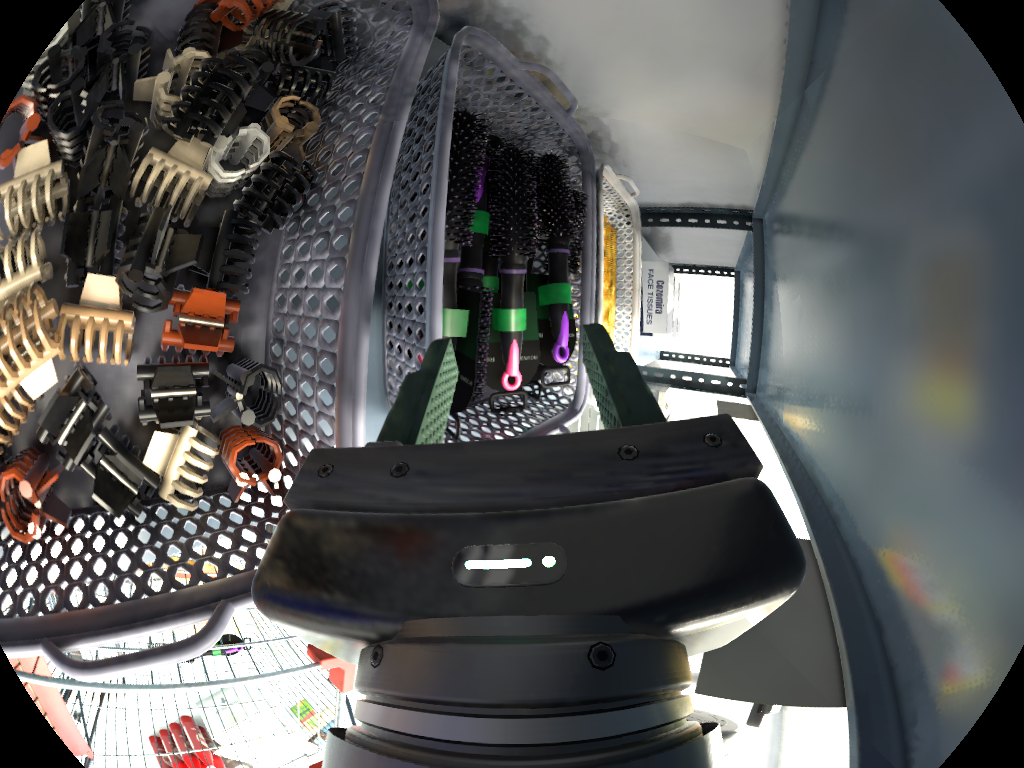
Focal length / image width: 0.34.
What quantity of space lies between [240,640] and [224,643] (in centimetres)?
4.1

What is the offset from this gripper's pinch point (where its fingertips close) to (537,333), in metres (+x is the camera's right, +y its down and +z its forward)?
(0.022, -0.033, 0.177)

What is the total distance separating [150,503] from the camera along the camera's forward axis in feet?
0.360

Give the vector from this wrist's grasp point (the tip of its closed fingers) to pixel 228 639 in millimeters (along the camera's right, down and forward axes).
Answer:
(-596, 551, 241)

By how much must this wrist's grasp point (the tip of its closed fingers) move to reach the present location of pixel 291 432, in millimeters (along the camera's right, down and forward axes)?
(-154, 50, 39)

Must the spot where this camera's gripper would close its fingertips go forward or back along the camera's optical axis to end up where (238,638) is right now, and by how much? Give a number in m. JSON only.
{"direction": "forward", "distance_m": 0.262}

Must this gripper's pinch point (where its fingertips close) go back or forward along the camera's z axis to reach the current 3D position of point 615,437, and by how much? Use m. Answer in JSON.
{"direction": "back", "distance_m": 0.089}

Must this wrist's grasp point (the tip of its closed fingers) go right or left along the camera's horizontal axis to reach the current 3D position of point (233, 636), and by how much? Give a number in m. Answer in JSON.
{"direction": "left", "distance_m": 0.588}

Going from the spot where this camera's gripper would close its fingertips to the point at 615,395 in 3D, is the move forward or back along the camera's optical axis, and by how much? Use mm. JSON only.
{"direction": "back", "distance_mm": 55}

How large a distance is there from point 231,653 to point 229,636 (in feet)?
0.175

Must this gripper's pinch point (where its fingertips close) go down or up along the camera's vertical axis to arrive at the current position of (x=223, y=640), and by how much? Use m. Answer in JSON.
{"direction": "down", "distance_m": 0.549}

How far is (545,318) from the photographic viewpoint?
0.353 meters

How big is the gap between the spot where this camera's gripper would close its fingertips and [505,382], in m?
0.168

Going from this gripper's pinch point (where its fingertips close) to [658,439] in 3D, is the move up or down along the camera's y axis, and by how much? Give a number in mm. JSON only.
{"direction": "down", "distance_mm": 29}

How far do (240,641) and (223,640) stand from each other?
4.3 cm

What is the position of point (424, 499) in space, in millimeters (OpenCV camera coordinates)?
(-18, 23, 66)

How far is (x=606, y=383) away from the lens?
0.115 meters

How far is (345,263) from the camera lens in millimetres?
152

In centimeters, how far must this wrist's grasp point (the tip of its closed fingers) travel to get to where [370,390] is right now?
15.1

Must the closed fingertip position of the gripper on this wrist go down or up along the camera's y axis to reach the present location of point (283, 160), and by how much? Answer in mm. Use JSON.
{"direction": "up", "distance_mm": 111}
